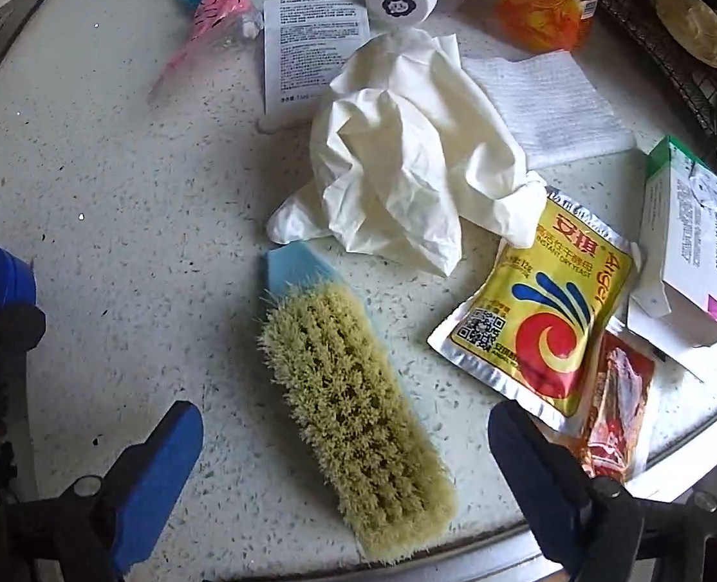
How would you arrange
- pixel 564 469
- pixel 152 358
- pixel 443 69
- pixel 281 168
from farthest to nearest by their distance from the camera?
pixel 281 168 > pixel 152 358 > pixel 443 69 > pixel 564 469

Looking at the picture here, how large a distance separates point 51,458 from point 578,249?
9.94 inches

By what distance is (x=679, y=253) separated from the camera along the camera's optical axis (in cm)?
13.9

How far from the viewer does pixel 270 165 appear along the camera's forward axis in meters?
0.168

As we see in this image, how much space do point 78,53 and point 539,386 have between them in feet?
1.219

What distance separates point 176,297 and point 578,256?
173mm

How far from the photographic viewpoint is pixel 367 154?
0.399 feet

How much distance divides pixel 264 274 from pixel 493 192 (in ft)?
0.297

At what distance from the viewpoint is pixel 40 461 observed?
11.7cm

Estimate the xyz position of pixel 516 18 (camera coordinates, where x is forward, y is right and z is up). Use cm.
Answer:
(19.1, 10.2, 17.4)

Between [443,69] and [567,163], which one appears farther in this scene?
[567,163]

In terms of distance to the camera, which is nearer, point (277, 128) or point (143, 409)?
point (143, 409)

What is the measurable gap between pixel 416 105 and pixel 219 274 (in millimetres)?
97

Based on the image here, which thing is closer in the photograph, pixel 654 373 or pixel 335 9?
pixel 654 373

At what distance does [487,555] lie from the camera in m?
0.116

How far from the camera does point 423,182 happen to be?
0.393 ft

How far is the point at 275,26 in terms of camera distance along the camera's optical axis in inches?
7.50

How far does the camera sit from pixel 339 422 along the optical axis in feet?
0.354

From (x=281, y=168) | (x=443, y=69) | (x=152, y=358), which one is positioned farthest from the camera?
(x=281, y=168)

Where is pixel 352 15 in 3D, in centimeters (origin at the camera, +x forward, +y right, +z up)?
(19.3, -0.2, 16.5)

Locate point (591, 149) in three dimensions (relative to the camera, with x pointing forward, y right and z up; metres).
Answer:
(0.177, 0.127, 0.077)

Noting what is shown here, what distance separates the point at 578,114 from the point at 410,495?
0.215m

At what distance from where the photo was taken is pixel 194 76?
190mm
